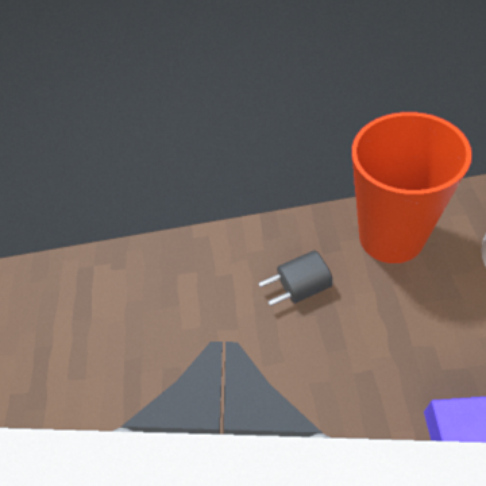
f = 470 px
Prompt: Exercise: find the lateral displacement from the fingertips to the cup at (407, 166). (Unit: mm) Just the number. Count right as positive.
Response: 143

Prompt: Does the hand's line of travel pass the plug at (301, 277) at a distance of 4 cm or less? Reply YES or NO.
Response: NO

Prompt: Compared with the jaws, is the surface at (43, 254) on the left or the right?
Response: left

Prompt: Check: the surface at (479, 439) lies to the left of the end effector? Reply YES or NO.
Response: NO

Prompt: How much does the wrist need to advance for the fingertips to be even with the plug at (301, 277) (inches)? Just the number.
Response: 8.7

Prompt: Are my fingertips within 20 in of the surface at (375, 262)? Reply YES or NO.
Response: YES

